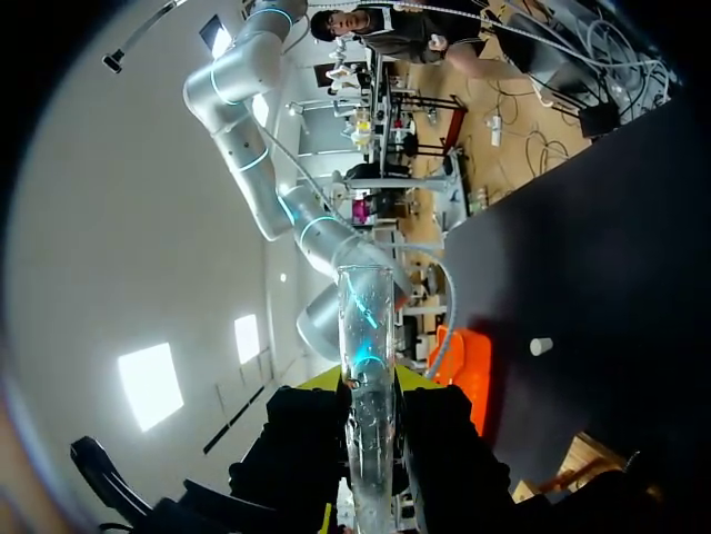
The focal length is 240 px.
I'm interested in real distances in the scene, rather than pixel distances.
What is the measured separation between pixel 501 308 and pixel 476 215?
202 mm

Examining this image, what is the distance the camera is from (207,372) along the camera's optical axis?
191.6cm

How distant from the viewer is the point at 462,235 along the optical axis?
518 mm

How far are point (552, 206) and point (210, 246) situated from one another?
2.843 m

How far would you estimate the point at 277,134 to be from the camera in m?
3.808

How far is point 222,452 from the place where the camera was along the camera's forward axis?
1.703 meters

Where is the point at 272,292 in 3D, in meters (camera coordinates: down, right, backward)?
(0.232, -1.635, -3.860)

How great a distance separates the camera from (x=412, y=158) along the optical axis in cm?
388.1

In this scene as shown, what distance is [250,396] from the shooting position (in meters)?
2.716

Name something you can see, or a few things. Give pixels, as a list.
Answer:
- test tube [366,335]

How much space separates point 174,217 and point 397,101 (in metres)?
2.275

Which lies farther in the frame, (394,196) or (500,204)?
(394,196)

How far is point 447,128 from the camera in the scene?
2.168 m

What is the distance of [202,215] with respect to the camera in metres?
2.035

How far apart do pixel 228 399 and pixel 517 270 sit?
118.63 inches

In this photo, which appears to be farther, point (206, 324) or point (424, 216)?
point (424, 216)

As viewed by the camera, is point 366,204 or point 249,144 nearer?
point 249,144

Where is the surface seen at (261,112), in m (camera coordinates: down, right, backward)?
(-2.855, -1.822, -3.029)
